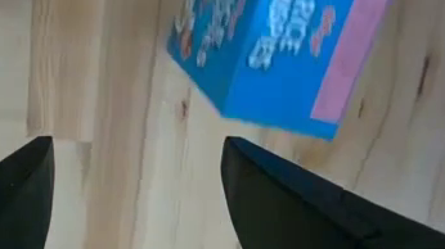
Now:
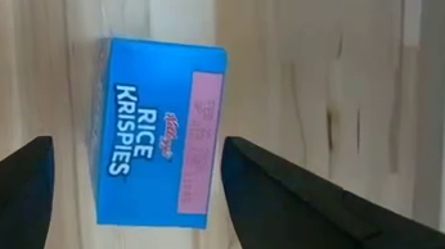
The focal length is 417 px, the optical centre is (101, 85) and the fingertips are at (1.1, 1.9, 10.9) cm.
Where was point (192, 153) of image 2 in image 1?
[341, 56]
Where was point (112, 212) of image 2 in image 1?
[241, 106]
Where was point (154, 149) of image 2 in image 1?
[303, 46]
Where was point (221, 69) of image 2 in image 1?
out of view
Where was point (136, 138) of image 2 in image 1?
[286, 31]
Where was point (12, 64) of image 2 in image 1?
out of view
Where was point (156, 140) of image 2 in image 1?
[306, 36]
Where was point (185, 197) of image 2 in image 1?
[322, 102]
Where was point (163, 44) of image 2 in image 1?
out of view
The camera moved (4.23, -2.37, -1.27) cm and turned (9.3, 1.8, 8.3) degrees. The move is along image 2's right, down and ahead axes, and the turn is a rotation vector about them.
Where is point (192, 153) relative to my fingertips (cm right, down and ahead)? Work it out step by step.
In image 1: (341, 56)
Lens distortion: small
Corrected for the turn = (341, 56) rotated by (-9.3, -1.8, -8.3) degrees = (321, 91)
Parallax in x = 321 - 192 = 129 px
Pixels from centre = 321 - 101 = 220 px
Depth = (focal length * move right - pixels from centre * move ahead) / parallax = (417 * 4.23 - 220 * (-1.27)) / 129 = (1763.91 - (-279.4)) / 129 = 2043.31 / 129 = 15.8 cm
Right of the camera = (x - centre x) * depth / focal length = (192 - 101) * 15.8 / 417 = 3.4 cm
Down from the camera = (y - centre y) * depth / focal length = (153 - 85) * 15.8 / 417 = 2.6 cm
Offset = (right, down, depth) - fingertips = (3.4, 2.6, 15.8) - (1.1, 1.9, 10.9) = (2.3, 0.7, 4.9) cm
Is that point where the fingertips would close? no
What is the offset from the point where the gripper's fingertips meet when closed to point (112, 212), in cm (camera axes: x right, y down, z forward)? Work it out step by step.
In image 1: (241, 106)
Lens distortion: small
Corrected for the turn = (241, 106) rotated by (-9.3, -1.8, -8.3) degrees = (235, 154)
Parallax in x = 235 - 112 = 123 px
Pixels from centre = 235 - 101 = 134 px
Depth = (focal length * move right - pixels from centre * move ahead) / parallax = (417 * 4.23 - 134 * (-1.27)) / 123 = (1763.91 - (-170.18)) / 123 = 1934.09 / 123 = 15.7 cm
Right of the camera = (x - centre x) * depth / focal length = (112 - 101) * 15.7 / 417 = 0.4 cm
Down from the camera = (y - centre y) * depth / focal length = (212 - 85) * 15.7 / 417 = 4.8 cm
Offset = (right, down, depth) - fingertips = (0.4, 4.8, 15.7) - (1.1, 1.9, 10.9) = (-0.7, 2.9, 4.8) cm
Is that point where the fingertips would close? no
